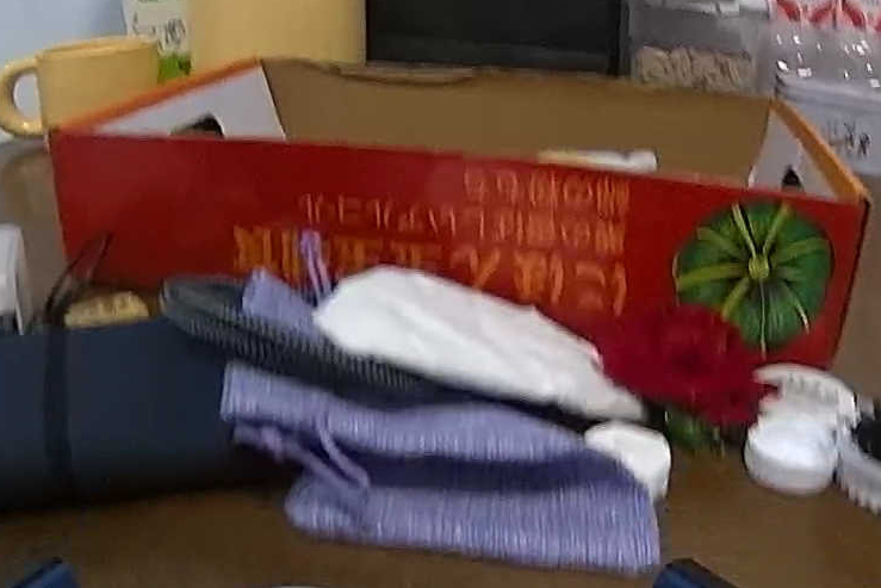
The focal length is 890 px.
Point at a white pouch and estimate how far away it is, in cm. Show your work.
Position in the image: (464, 344)
Edge pixels: (329, 293), (624, 389)
Size in the image = sqrt((624 - 329)^2 + (389 - 293)^2) = 310 px
Real size: about 9.6 cm
Distance from the camera = focal length * real size / size in the image = 890 * 9.6 / 310 = 27.6 cm
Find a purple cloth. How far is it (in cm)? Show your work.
Position in the image: (464, 488)
Edge pixels: (429, 549), (451, 406)
Size in the image = sqrt((451 - 429)^2 + (549 - 406)^2) = 145 px
Real size: about 3.9 cm
Distance from the camera = focal length * real size / size in the image = 890 * 3.9 / 145 = 23.9 cm
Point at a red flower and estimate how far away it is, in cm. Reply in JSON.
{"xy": [696, 371], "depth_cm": 26.5}
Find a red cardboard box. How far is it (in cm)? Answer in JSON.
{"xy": [452, 246], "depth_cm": 32.2}
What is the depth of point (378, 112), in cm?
53.9
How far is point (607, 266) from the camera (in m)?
0.308
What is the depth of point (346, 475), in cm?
22.3
